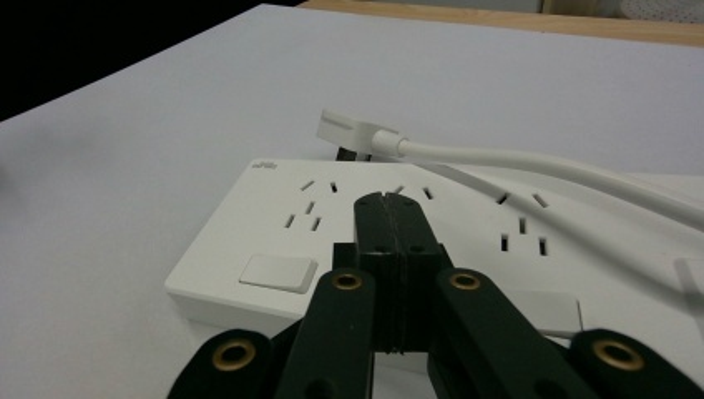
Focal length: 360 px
The camera sees the spot at pixel (244,187) at a depth of 18.2 cm.
In terms of distance to the camera, between the spot at pixel (317,47) and the spot at pixel (239,263) the larger belongs to the spot at pixel (317,47).
Out of the spot at pixel (430,55) and the spot at pixel (502,127), closest to the camera is the spot at pixel (502,127).
